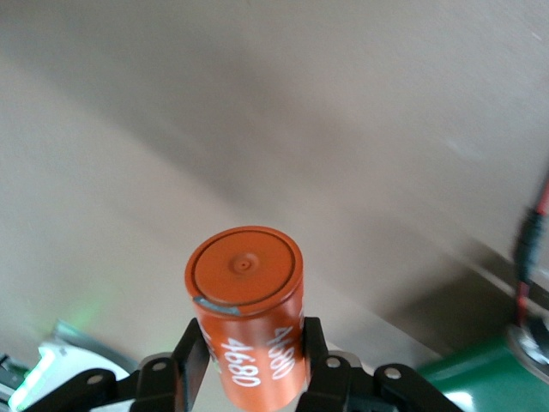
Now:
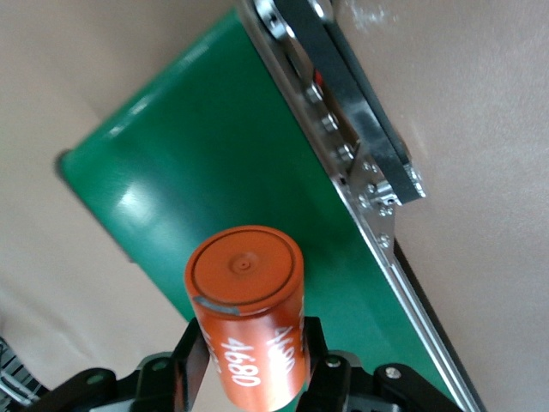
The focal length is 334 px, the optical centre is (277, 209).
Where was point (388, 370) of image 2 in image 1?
on the gripper
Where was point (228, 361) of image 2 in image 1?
moved
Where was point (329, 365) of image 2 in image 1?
on the gripper
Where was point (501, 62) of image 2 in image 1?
out of view
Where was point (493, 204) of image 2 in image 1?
out of view
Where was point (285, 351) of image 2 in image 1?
moved
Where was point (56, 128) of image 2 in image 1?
hidden
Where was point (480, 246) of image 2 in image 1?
out of view
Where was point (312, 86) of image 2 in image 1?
out of view
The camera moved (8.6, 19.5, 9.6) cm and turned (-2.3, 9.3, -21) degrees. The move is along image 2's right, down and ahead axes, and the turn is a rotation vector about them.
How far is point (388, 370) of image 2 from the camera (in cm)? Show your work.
Same point in image 1: it moves with the camera, so can't triangulate
Depth: about 10.8 cm
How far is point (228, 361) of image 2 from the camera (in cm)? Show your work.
Same point in image 1: it moved, so can't triangulate
Depth: about 13.2 cm
